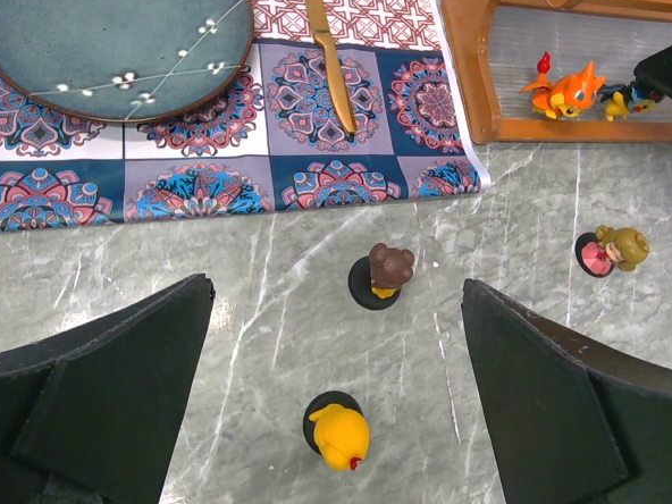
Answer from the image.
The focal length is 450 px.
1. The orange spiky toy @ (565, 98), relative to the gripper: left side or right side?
Right
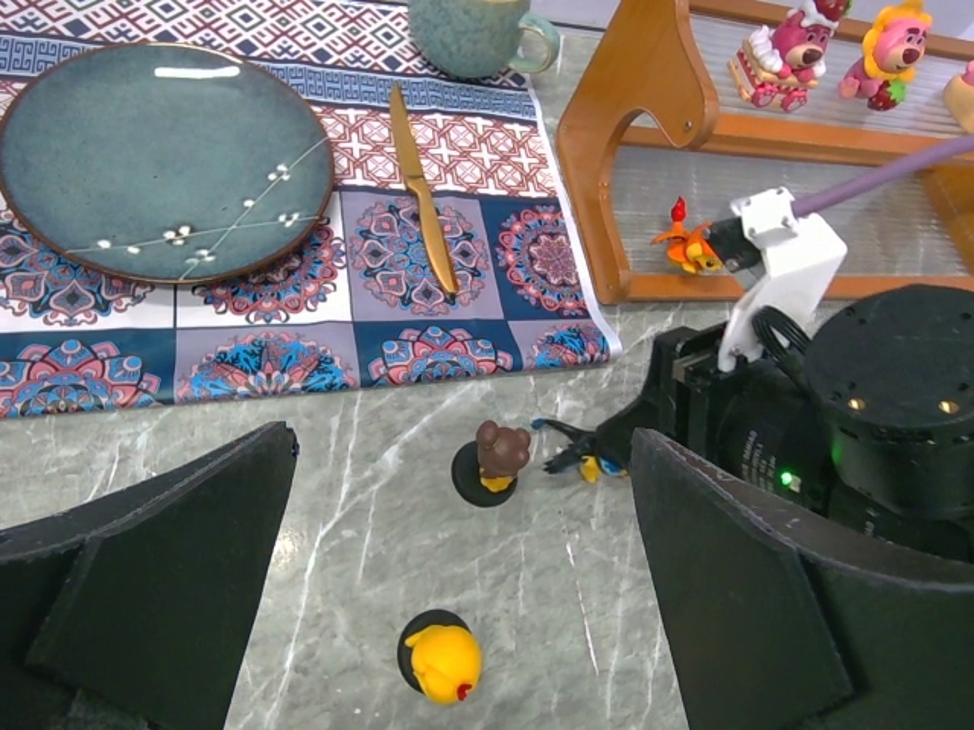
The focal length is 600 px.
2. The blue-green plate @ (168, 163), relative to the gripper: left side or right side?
Left
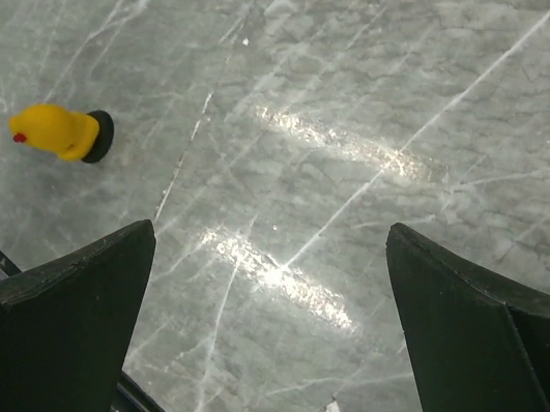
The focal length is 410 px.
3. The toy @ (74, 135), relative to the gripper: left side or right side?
Left
